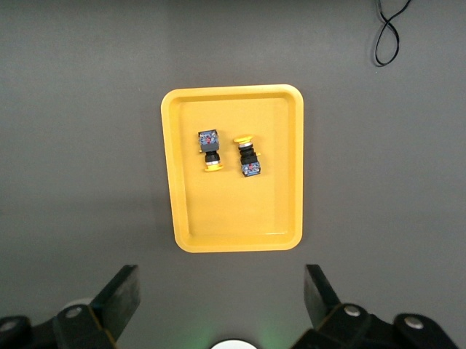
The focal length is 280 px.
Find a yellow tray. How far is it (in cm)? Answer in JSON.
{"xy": [226, 211], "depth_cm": 60.4}
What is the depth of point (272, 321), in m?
0.670
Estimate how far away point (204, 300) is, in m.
0.661
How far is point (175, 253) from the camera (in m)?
0.634
